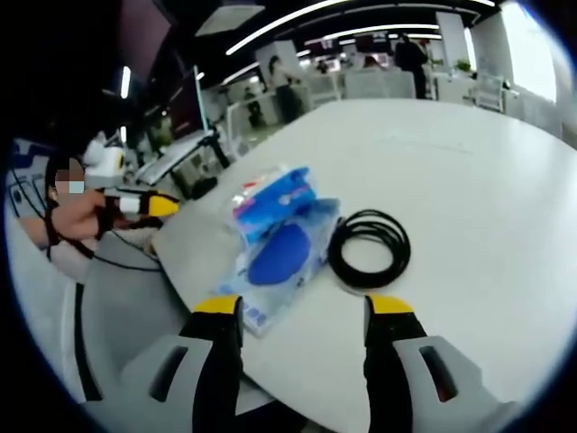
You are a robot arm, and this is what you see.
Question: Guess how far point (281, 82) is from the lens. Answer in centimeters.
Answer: Around 298.3 cm.

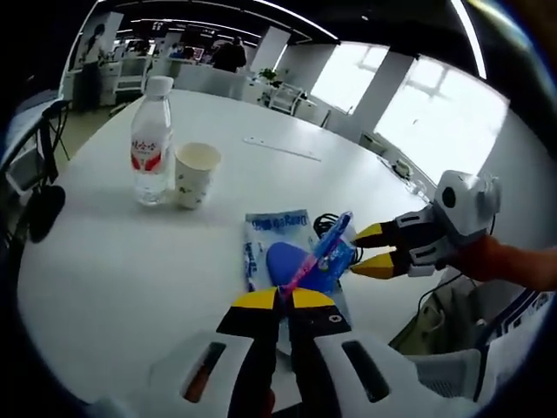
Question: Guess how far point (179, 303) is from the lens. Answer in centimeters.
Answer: Around 14.9 cm.

